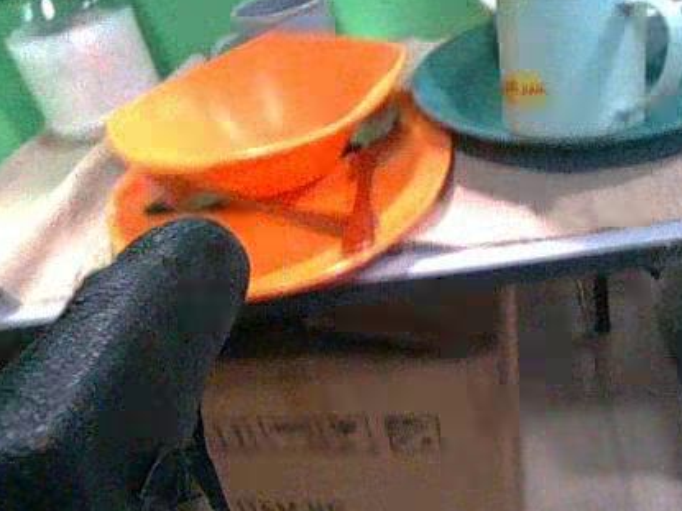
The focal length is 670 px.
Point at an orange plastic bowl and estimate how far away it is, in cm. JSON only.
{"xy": [258, 122], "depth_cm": 45.7}
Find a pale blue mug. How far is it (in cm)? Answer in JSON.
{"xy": [572, 36], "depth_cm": 31.8}
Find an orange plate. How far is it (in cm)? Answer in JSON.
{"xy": [294, 257], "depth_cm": 34.4}
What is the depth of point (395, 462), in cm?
60.3
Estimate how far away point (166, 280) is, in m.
0.078
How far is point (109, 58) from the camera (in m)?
0.527
